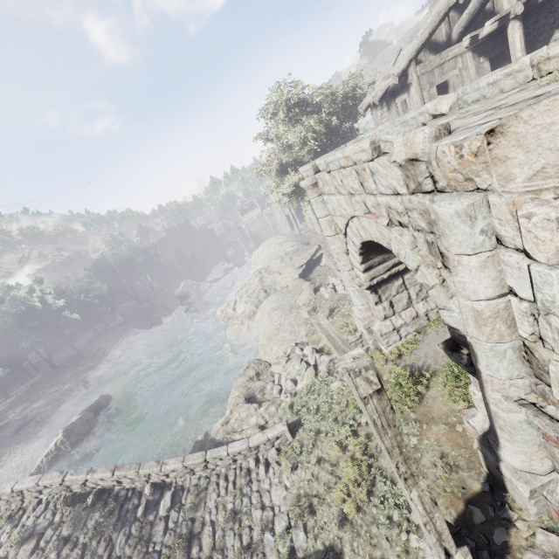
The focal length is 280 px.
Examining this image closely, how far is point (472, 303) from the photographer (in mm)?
3441

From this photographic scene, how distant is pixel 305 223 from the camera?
156 ft

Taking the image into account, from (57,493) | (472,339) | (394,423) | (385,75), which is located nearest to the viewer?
(394,423)

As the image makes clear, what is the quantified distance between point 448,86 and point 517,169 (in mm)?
14308

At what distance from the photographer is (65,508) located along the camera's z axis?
8.38 meters

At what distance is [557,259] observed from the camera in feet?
7.80

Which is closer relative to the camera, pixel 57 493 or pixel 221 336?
pixel 57 493

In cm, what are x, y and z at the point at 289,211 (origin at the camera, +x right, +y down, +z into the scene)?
(133, -897, 3703)

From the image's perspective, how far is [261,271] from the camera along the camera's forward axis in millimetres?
25172

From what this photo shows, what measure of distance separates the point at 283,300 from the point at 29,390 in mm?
33276

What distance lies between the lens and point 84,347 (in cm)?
4138

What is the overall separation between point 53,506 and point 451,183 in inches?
512

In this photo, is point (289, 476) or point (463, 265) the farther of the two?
point (289, 476)

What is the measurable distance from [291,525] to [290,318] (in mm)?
9806

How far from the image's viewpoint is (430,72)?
41.2 feet

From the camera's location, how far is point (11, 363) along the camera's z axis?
36938mm

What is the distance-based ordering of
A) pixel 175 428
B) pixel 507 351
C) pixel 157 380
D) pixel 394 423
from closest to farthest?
pixel 394 423, pixel 507 351, pixel 175 428, pixel 157 380

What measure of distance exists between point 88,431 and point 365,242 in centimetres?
2068

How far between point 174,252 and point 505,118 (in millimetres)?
81186

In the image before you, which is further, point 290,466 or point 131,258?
point 131,258

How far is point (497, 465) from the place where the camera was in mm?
4602

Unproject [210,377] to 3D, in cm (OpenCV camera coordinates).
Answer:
(-499, 706, 2009)

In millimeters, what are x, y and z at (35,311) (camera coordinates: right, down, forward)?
(-28714, 3750, 32875)
